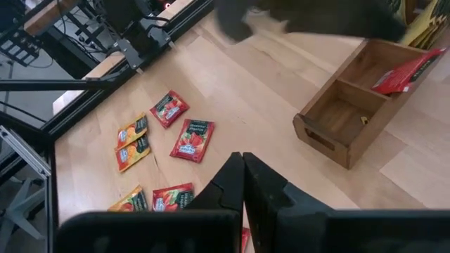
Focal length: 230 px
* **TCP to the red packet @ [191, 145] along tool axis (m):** 0.262
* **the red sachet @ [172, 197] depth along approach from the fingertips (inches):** 7.9
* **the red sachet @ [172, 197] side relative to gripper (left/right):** left
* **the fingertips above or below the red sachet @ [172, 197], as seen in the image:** above
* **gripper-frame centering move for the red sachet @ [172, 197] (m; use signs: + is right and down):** [-0.093, 0.178]
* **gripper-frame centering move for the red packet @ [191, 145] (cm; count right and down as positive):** [-6.8, 11.5]
